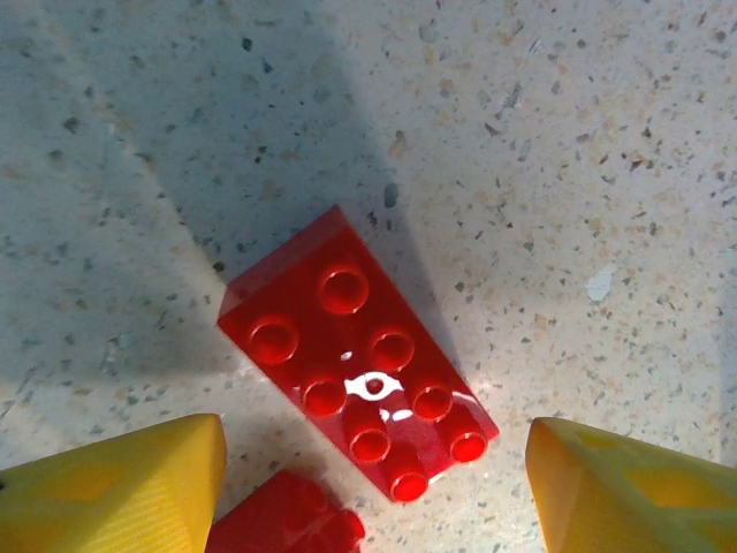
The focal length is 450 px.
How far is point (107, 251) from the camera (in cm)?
9.3
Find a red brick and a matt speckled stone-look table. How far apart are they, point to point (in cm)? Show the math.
Red brick: at (358, 369), depth ≈ 9.0 cm
Matt speckled stone-look table: at (553, 138), depth ≈ 10.3 cm
Offset in the image plane ≈ 6.7 cm
Depth offset = 10.3 - 9.0 = 1.3 cm
Distance = √(offset in the image plane² + depth offset²) = √(6.7² + 1.3²) = 6.8 cm
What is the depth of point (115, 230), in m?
0.092
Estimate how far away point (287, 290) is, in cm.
8.3
